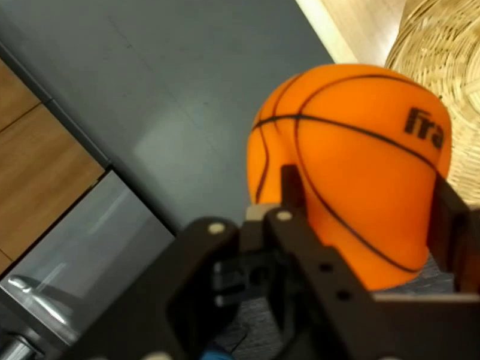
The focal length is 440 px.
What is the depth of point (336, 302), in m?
0.08
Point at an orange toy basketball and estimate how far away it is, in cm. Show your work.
Position in the image: (350, 123)
Edge pixels: (272, 94), (429, 213)
Size in the image = √((429 − 272)² + (213 − 94)²) = 197 px
Real size ≈ 7.2 cm
Depth = focal length × real size / size in the image = 440 × 7.2 / 197 = 16.1 cm
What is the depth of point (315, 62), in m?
1.57
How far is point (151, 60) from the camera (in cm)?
187.1
